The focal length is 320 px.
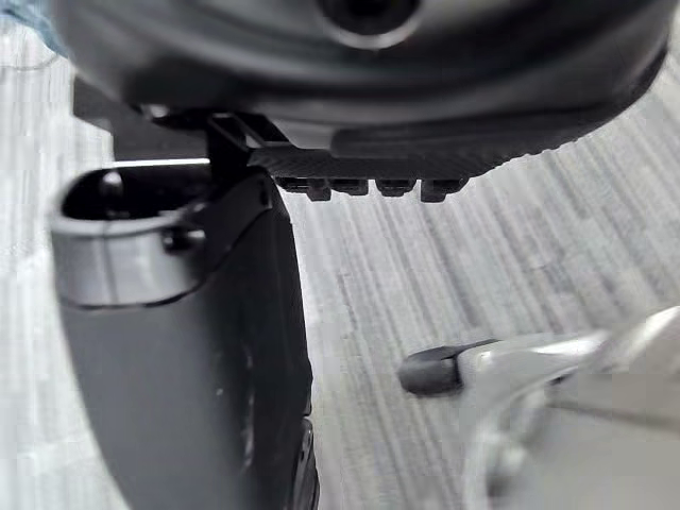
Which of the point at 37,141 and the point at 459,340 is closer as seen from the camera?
the point at 459,340

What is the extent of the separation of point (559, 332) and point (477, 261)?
0.174 meters

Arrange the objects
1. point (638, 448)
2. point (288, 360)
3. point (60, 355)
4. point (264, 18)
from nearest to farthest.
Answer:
point (264, 18)
point (288, 360)
point (638, 448)
point (60, 355)

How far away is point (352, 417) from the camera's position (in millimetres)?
591

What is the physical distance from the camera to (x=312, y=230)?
27.41 inches

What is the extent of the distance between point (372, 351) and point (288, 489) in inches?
21.67

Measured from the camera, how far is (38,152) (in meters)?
1.033

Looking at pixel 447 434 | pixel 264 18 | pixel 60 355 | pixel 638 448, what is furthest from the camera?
pixel 60 355

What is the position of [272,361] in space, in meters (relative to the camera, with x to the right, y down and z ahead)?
(-0.015, 0.021, 0.066)

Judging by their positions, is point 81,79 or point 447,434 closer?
point 81,79

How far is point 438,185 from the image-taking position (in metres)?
0.094

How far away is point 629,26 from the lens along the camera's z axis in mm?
43

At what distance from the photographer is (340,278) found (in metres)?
0.654

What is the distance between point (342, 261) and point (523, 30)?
62.0 centimetres

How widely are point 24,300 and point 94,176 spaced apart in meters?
1.260

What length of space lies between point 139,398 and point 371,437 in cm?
60.8

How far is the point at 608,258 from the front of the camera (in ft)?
1.782

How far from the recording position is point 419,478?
1.773 ft

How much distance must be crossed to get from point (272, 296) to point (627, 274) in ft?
2.206

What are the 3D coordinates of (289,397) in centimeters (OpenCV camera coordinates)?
(-1.3, 3.1, 7.2)

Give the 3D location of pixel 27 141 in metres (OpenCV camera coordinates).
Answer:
(-1.099, -0.415, 1.064)

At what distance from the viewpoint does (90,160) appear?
3.101 ft

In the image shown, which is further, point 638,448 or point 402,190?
point 638,448
